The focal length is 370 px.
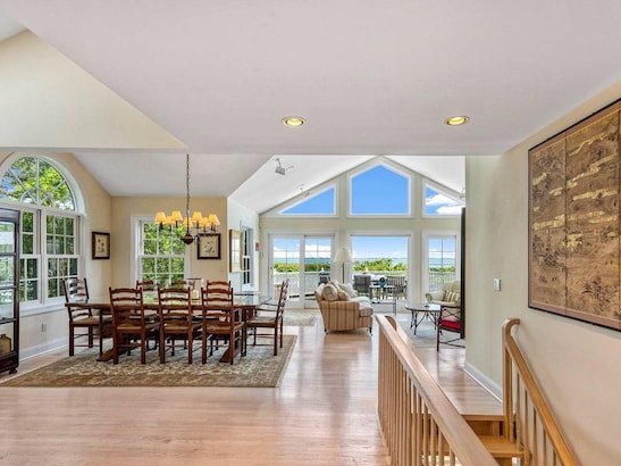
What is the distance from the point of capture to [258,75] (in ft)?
6.24

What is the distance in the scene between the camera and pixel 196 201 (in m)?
7.04

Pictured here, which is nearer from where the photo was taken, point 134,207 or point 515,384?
point 515,384

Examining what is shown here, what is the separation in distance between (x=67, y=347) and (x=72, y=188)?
97.0 inches

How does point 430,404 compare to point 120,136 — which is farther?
point 120,136

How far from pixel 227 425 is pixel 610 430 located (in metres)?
2.57

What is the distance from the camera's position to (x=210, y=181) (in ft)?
21.3

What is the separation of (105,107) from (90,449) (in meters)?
2.71

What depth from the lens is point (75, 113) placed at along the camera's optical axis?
330 cm

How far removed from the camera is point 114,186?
267 inches

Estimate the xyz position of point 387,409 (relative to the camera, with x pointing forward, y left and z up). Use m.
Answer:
(2.69, -0.57, -1.30)

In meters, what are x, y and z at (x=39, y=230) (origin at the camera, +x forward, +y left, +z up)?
(5.53, 3.90, 0.04)

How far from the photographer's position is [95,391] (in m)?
3.76

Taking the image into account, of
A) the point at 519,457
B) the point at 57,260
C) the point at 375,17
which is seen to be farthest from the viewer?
the point at 57,260

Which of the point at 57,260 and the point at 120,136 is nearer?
the point at 120,136

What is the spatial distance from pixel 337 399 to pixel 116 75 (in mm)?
3087

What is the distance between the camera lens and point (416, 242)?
355 inches

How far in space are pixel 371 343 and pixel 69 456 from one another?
4.00 meters

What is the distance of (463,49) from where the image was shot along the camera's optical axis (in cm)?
159

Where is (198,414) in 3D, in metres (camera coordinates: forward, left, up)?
(3.22, 0.96, -1.55)

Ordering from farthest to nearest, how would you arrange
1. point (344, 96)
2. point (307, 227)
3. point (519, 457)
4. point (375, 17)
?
point (307, 227), point (519, 457), point (344, 96), point (375, 17)

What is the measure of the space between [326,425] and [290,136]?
2.33 m

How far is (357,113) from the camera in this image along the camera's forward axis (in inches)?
94.3
